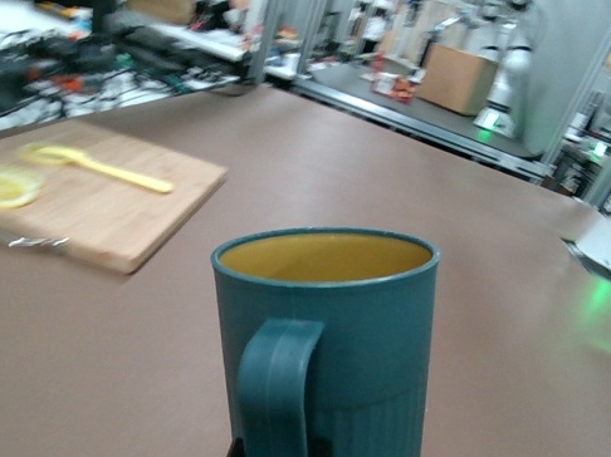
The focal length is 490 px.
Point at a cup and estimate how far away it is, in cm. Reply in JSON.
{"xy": [324, 308], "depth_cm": 13.6}
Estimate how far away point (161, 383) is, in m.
0.340
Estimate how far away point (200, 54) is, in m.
1.451
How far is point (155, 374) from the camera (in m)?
0.345
